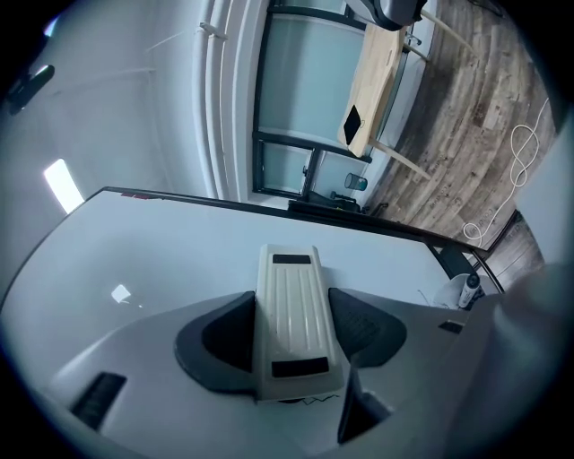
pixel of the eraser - [290, 305]
